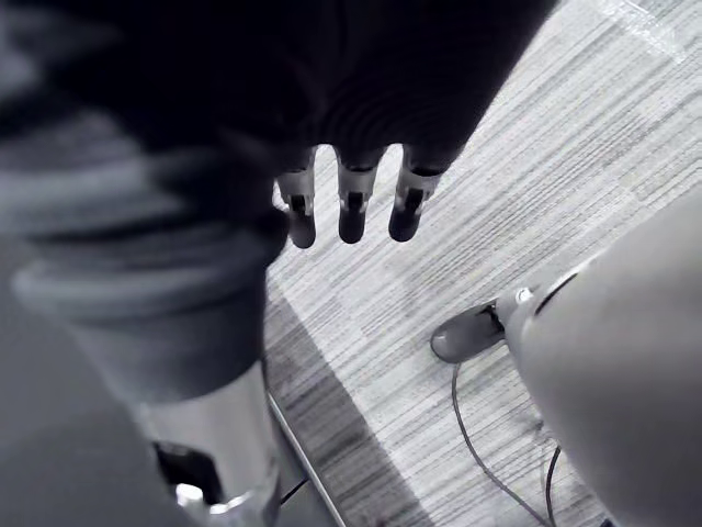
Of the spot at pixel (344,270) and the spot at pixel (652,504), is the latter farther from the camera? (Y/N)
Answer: N.
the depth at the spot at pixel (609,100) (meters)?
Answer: About 0.498 m.
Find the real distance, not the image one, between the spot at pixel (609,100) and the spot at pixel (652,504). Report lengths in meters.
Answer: About 0.592 m.
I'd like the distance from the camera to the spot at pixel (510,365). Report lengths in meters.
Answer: About 0.508 m.
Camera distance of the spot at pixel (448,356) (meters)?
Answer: About 0.519 m.
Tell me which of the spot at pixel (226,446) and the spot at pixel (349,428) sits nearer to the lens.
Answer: The spot at pixel (226,446).
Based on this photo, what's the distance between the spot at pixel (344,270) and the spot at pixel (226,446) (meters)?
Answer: About 0.533 m.
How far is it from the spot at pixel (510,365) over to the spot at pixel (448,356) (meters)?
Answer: About 0.093 m.
